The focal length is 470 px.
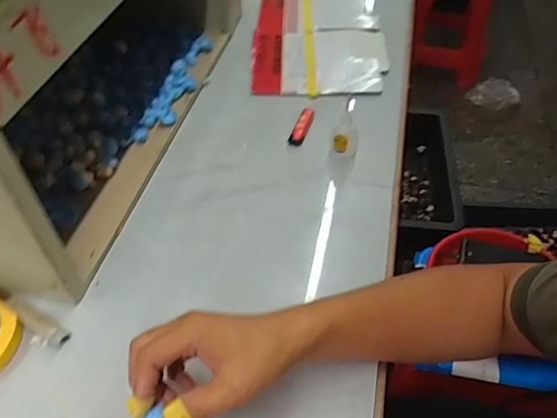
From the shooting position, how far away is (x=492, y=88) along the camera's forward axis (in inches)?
72.60

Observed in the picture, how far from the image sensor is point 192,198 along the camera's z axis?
0.601 meters

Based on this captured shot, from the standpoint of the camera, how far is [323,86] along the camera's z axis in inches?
29.67

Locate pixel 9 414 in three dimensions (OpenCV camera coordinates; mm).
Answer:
(-243, 185, 406)

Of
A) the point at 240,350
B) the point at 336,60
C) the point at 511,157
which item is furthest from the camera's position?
the point at 511,157

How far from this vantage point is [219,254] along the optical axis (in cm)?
53.8

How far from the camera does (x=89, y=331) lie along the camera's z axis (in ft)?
1.527

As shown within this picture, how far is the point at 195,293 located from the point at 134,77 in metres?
0.404

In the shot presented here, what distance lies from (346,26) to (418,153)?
447mm

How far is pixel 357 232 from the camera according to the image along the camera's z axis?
1.872ft

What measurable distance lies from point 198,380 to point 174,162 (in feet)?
1.026

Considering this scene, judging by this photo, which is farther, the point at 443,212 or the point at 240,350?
the point at 443,212

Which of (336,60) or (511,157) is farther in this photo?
(511,157)

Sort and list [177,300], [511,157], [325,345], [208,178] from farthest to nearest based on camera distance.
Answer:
[511,157] → [208,178] → [177,300] → [325,345]

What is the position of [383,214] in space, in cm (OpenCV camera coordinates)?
(12.9, 0.8, 58.1)

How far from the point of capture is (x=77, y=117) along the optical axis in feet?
2.146

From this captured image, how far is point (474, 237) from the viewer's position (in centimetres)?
85.7

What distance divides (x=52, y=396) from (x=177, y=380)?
0.128 m

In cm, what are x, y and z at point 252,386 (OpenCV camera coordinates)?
(-1.9, 13.3, 34.0)

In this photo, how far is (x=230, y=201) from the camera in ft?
1.982

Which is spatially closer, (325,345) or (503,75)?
(325,345)

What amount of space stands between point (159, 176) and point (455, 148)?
53.40 inches

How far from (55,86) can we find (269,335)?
0.524 meters
